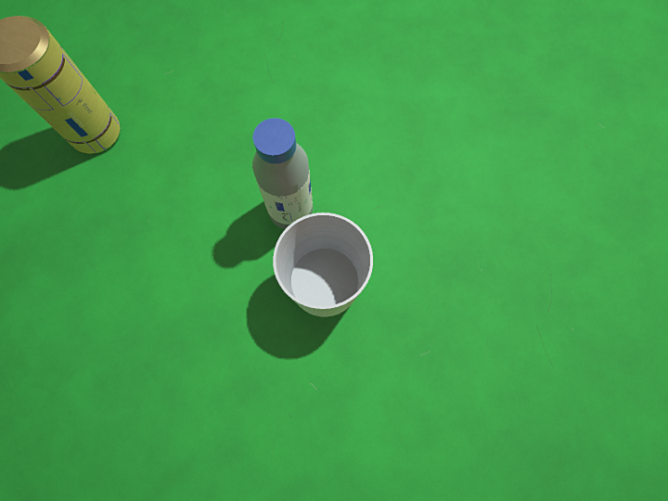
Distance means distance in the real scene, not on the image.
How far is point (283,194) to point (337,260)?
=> 3.7 inches
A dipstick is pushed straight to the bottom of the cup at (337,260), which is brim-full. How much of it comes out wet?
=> 2.8 inches
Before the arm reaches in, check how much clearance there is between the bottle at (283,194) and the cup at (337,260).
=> 0.9 inches
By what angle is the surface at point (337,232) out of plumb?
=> 5 deg
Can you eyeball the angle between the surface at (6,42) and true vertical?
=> 90 deg
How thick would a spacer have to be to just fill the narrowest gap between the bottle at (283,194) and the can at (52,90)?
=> 6.8 inches
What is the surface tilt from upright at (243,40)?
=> 90 deg
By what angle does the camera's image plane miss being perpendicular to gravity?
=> 17 deg
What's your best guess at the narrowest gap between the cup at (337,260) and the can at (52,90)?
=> 8.8 inches
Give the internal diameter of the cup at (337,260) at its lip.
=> 2.9 inches
